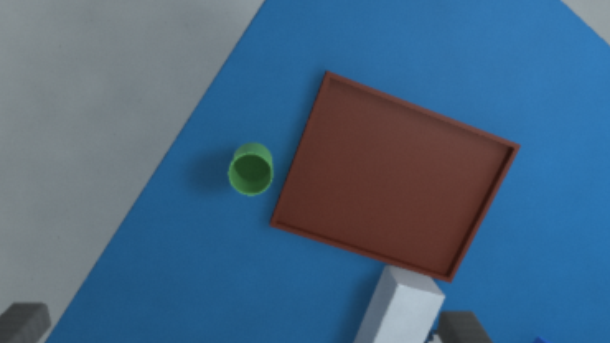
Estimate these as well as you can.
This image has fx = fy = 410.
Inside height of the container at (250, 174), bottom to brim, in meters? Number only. 0.042
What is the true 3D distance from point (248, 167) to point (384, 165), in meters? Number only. 0.139
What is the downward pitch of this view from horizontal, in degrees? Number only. 74
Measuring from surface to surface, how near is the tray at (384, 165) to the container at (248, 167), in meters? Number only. 0.017
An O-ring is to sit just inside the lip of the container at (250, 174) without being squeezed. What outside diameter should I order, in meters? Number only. 0.037
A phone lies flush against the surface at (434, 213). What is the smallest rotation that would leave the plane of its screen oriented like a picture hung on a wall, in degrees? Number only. 90
